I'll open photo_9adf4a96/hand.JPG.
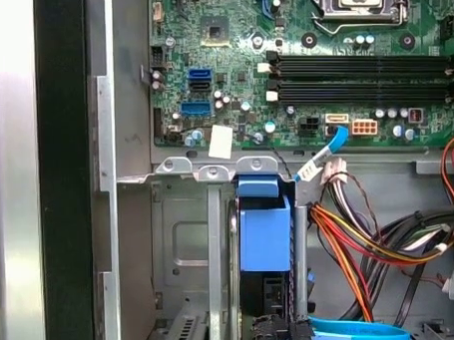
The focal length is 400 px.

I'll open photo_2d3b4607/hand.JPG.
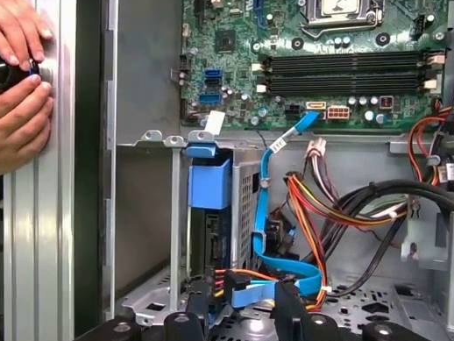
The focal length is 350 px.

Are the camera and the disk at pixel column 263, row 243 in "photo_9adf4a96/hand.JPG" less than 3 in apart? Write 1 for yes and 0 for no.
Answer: 0
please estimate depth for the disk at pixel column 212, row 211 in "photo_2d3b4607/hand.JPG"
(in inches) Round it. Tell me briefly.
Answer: 9 in from the camera.
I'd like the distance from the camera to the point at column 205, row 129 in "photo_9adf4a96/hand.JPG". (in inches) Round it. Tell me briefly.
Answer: Roughly 12 in from the viewpoint.
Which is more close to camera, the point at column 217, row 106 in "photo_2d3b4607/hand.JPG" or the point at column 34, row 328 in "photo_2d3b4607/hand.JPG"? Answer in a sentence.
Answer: The point at column 217, row 106 in "photo_2d3b4607/hand.JPG" is nearer.
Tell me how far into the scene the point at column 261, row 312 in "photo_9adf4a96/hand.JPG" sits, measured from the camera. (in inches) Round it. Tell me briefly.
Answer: Maybe 7 in.
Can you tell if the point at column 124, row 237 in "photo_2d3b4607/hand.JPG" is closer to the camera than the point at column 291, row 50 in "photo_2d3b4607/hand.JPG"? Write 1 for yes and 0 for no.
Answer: 1
